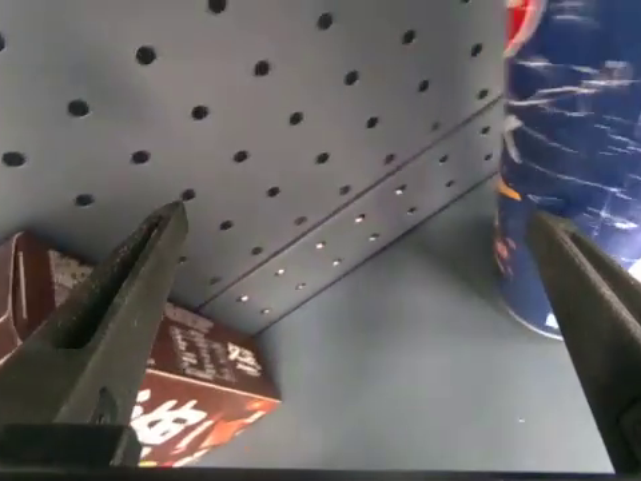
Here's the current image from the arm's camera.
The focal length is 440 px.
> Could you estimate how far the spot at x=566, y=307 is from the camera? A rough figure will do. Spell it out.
ten centimetres
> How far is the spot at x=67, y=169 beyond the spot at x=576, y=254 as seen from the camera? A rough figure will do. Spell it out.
three centimetres
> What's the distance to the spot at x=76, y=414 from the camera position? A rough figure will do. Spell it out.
seven centimetres
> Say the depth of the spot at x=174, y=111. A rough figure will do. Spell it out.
fourteen centimetres
